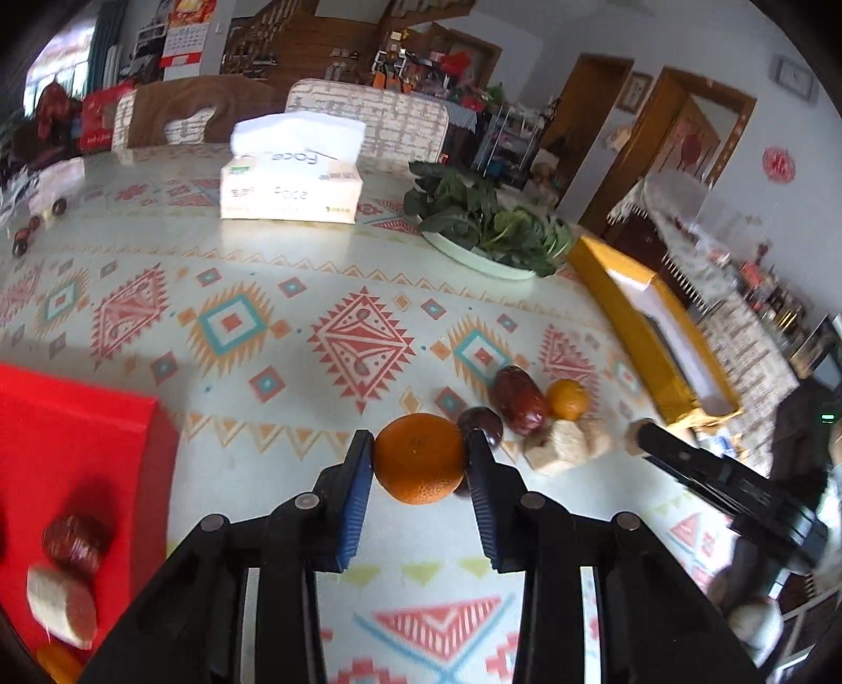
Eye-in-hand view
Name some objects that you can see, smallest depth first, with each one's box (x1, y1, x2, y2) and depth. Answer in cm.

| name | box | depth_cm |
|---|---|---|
| dark purple round fruit | [457, 406, 504, 449] | 17.7 |
| beige food chunk | [524, 420, 589, 476] | 17.8 |
| beige food chunk | [577, 418, 615, 459] | 18.9 |
| tissue pack | [220, 150, 363, 224] | 25.7 |
| plate | [421, 233, 536, 281] | 30.9 |
| green leafy vegetable | [404, 162, 573, 277] | 31.3 |
| yellow cardboard box | [568, 237, 741, 428] | 37.3 |
| white patterned chair | [285, 79, 449, 173] | 65.7 |

